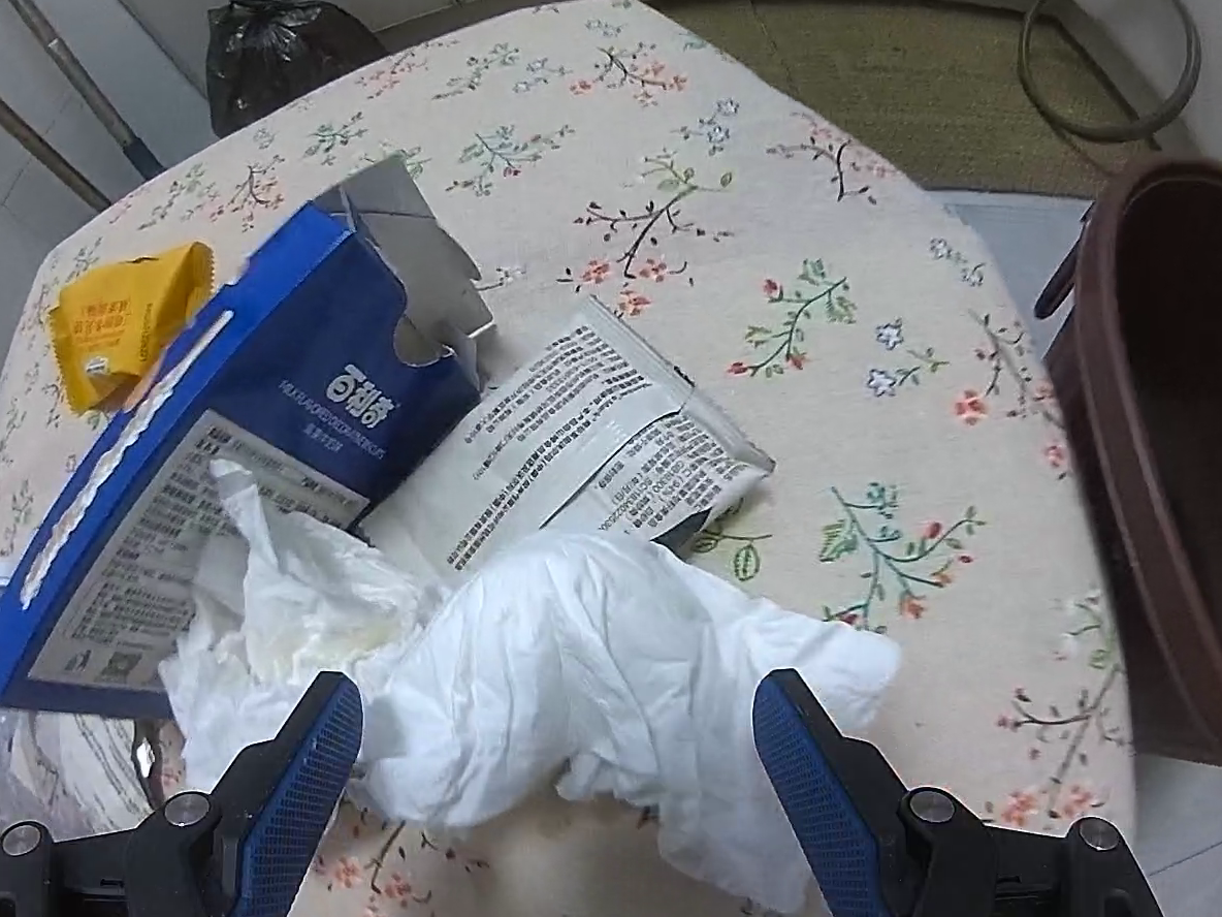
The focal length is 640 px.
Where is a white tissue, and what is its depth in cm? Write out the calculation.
Pixel: (598, 656)
Opposite edges: (497, 815), (557, 532)
Size in pixels = √((557 − 497)² + (815 − 532)²) = 289 px
True size ≈ 5.7 cm
Distance from the camera = focal length × true size / size in pixels = 640 × 5.7 / 289 = 12.6 cm
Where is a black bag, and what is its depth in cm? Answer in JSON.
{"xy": [271, 51], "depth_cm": 47.5}
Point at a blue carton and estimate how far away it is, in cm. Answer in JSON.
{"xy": [317, 372], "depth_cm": 14.1}
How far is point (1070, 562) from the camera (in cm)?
13.9
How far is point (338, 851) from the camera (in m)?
0.17
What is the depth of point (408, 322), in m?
0.16
